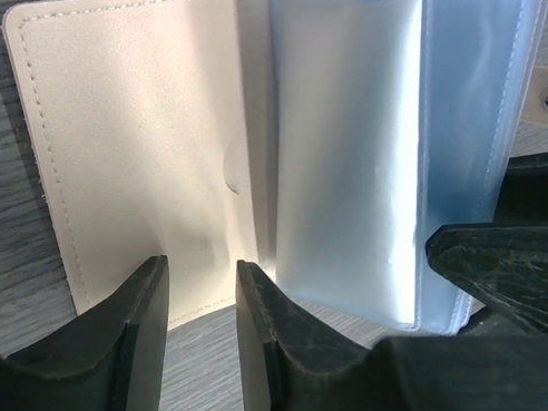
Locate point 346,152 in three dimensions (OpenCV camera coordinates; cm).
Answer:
(2.1, -1.6, 14.6)

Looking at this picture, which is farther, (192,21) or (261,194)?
(261,194)

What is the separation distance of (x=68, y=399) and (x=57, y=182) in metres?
0.087

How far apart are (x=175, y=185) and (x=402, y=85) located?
6.9 centimetres

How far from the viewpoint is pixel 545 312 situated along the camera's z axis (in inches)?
4.98

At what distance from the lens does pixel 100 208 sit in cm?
13.0

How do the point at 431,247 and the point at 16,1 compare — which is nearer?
the point at 16,1

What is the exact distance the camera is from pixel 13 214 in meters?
0.117

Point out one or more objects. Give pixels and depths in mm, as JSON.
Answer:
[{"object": "pale blue sleeves", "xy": [394, 155], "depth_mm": 140}]

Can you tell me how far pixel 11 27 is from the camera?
0.103m

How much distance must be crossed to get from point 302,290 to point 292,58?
79 mm

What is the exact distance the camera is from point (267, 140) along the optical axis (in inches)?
6.26

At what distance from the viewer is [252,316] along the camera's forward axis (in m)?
0.099

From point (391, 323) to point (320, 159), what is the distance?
57 millimetres

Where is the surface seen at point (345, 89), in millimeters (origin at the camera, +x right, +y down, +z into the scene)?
(20, -33, 140)

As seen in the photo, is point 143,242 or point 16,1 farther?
point 143,242

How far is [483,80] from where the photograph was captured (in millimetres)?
133

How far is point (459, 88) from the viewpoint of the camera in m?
0.133
